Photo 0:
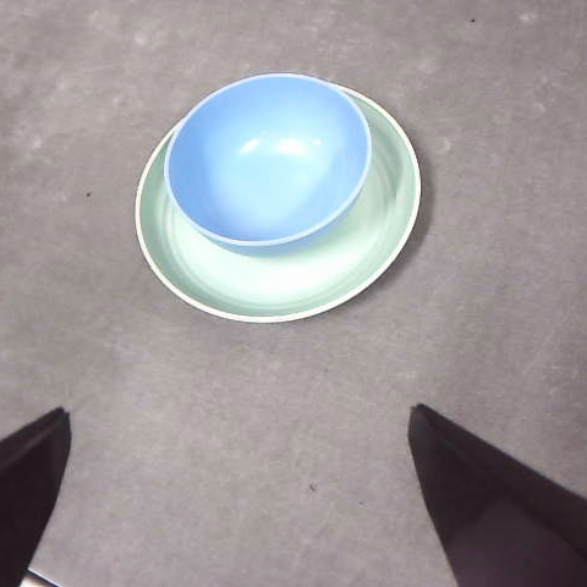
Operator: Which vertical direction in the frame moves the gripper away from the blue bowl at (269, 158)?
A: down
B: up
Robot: A
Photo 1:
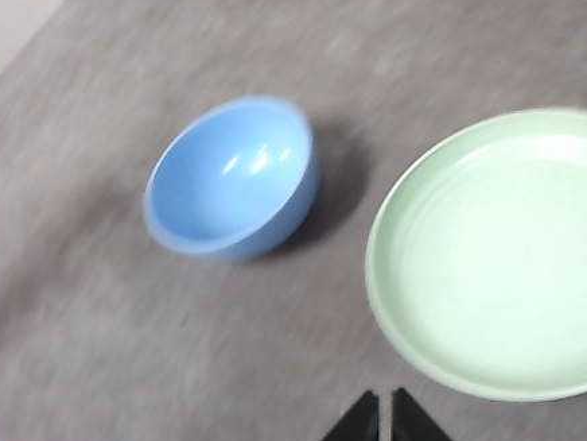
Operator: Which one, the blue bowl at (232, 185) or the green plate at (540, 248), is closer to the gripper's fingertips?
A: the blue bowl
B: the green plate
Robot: B
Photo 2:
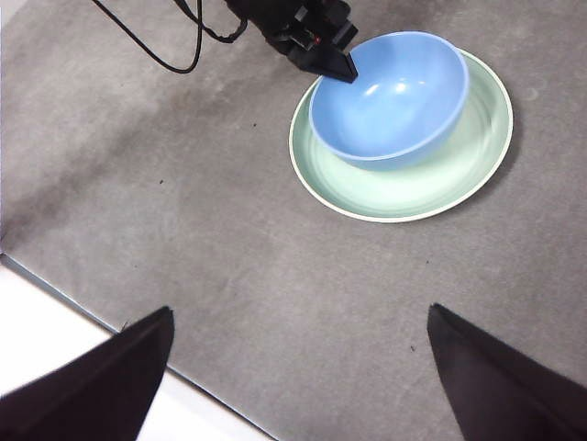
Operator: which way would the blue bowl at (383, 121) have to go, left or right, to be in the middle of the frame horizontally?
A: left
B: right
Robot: A
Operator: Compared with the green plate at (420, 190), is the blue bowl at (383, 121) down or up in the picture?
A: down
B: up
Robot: B
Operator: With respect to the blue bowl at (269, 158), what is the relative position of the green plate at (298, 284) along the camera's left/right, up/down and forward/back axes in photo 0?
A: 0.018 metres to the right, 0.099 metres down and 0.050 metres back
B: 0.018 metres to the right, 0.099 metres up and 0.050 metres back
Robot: A
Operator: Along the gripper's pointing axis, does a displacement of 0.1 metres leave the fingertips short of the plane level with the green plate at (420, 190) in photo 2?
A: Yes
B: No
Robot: A
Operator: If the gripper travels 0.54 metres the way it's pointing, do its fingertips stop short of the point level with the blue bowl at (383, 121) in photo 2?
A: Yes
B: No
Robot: B
